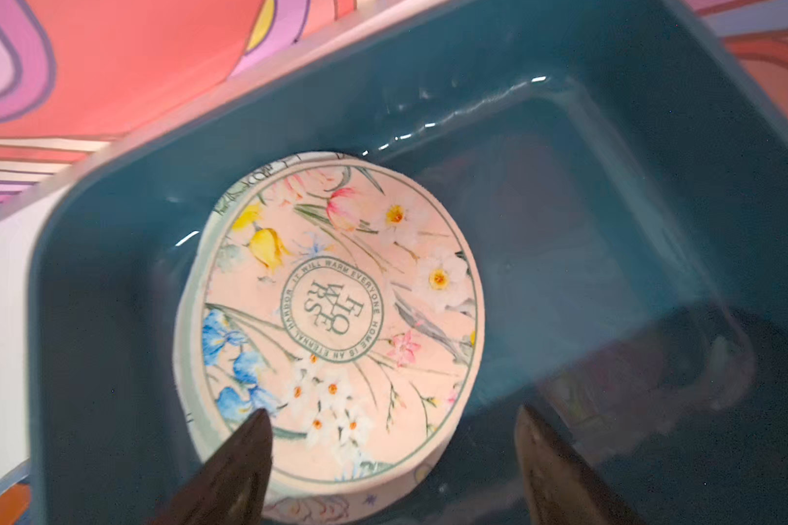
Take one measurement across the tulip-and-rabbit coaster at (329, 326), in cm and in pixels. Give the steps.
Actual span ~ 19.2 cm
Edges: (182, 298), (471, 386)
Span in the image = sqrt((471 - 182)**2 + (386 - 298)**2) = 302 px
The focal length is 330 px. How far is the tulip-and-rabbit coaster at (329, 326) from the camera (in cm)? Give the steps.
Depth = focal length * actual span / span in the image = 330 * 19.2 / 302 = 21.0 cm
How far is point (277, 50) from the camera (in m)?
0.298
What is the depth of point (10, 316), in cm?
24.8
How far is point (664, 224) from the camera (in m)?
0.190
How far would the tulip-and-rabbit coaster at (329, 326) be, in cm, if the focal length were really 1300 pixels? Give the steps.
Depth = focal length * actual span / span in the image = 1300 * 19.2 / 302 = 82.6 cm
